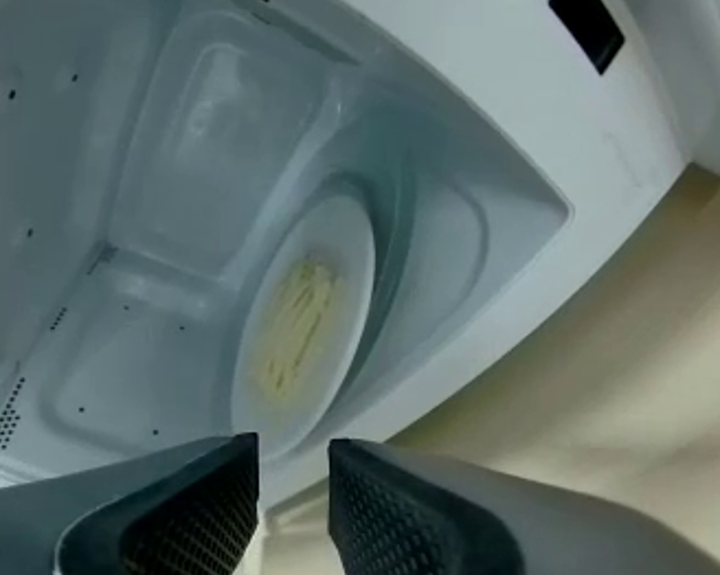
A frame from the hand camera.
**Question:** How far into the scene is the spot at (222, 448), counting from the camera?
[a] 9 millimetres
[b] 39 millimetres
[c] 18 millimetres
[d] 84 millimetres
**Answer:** d

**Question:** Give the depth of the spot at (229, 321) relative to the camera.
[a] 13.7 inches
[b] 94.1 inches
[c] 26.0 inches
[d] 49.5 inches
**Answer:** a

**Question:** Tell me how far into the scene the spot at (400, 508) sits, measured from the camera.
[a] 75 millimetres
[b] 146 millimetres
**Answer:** a

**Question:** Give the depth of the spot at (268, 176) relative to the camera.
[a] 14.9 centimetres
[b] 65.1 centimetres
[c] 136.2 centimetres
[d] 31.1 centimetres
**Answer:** d

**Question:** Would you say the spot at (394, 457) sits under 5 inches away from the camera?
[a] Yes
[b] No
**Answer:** a

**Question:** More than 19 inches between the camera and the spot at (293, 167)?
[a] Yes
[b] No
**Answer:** b

